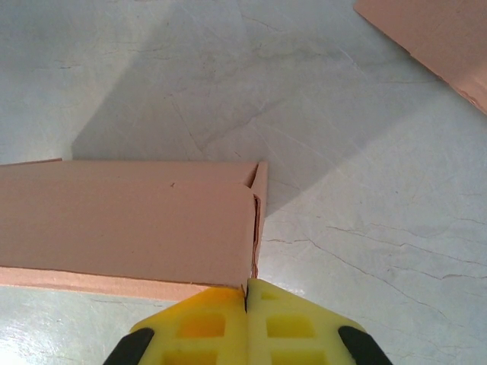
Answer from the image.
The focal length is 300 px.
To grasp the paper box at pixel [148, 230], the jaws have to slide left.
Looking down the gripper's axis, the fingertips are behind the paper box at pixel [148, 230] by 0.007 m.
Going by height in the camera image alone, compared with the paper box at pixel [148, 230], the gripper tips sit lower.
